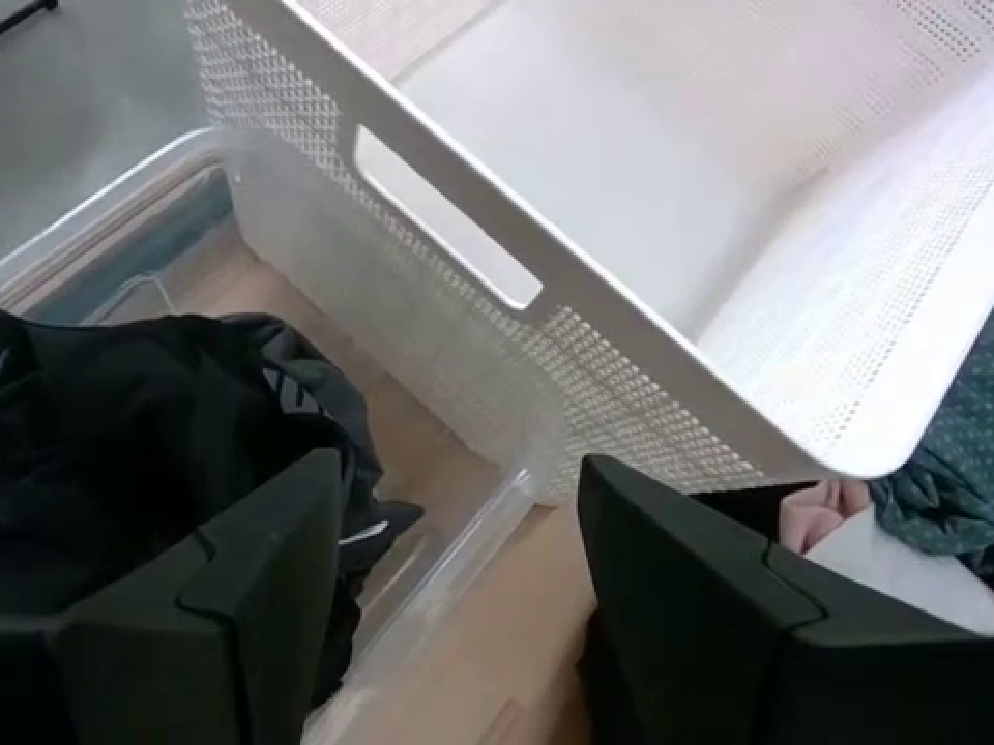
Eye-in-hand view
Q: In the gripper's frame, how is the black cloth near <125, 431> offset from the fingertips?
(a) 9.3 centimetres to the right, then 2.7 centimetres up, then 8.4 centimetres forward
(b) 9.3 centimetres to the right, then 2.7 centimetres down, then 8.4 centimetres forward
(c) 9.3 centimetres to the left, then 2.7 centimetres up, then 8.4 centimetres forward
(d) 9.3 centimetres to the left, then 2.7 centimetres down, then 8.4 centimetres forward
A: d
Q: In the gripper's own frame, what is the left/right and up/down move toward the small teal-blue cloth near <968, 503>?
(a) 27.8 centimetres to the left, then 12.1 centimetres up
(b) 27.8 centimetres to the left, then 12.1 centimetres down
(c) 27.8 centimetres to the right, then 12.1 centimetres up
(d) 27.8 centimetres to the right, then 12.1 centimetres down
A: d
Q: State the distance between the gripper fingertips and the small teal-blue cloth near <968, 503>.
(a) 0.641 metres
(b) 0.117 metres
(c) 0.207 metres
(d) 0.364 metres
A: d
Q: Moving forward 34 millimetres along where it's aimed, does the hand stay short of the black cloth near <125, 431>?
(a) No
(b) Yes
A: b
